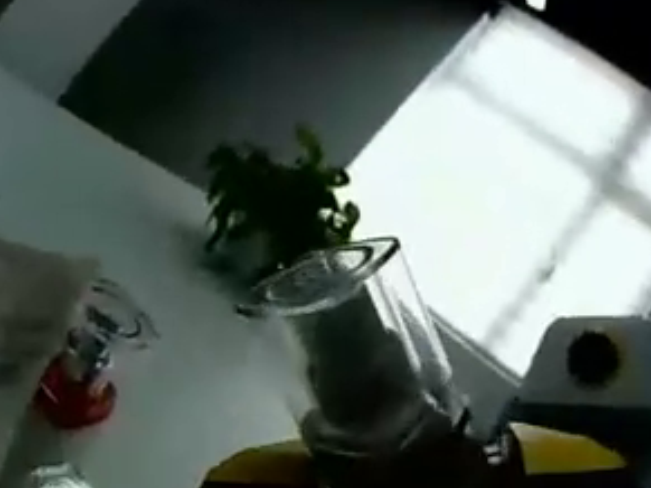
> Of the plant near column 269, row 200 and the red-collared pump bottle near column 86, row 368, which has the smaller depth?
The red-collared pump bottle.
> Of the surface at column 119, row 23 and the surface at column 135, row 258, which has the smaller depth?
The surface at column 135, row 258.
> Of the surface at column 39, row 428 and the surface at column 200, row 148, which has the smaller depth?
The surface at column 39, row 428.
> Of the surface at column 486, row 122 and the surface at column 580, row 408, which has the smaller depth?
The surface at column 580, row 408.
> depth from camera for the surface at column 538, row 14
99.3 in.
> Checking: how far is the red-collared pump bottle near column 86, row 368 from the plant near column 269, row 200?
32.5 in.
